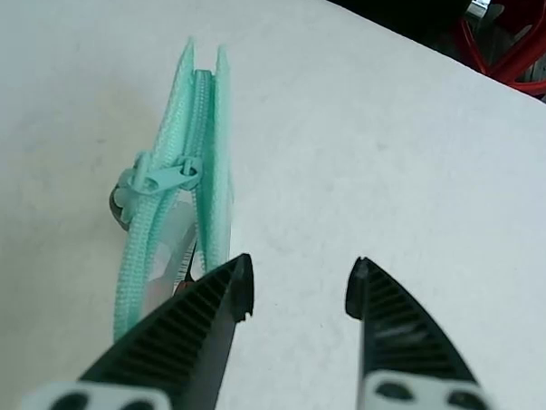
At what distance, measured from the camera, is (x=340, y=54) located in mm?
382

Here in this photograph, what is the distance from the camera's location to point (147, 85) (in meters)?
0.347

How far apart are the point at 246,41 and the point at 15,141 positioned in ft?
0.690

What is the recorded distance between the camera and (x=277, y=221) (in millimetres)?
339

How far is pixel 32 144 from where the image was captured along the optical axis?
32.2 cm

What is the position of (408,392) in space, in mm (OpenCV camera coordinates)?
(25, 35, 78)

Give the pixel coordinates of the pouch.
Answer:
(205,143)

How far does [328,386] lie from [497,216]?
8.33 inches

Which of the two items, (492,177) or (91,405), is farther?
(492,177)

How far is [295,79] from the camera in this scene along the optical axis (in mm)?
370

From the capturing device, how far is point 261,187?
34.3cm

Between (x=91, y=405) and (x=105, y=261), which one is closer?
(x=91, y=405)

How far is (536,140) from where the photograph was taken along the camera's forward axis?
0.399 metres

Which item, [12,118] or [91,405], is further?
[12,118]

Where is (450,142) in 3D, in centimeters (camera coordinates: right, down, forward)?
(16.2, -5.7, 38.2)

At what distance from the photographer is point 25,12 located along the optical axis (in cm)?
34.3

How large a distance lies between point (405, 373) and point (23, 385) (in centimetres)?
29.7

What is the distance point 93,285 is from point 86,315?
0.022 m
